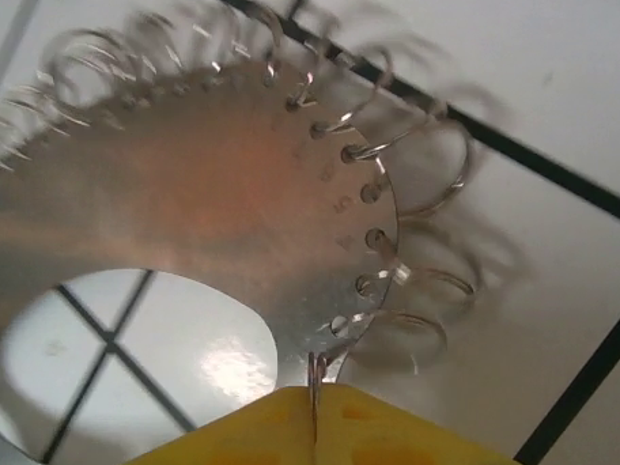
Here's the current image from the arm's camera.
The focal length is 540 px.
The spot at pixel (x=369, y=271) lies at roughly 11.8 cm from the camera.
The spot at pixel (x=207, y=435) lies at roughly 7.4 cm from the camera.
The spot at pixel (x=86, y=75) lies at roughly 16.5 cm from the camera.
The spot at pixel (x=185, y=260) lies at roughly 13.8 cm from the camera.
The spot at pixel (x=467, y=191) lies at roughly 11.2 cm from the camera.
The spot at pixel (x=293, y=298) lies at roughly 12.5 cm from the camera.
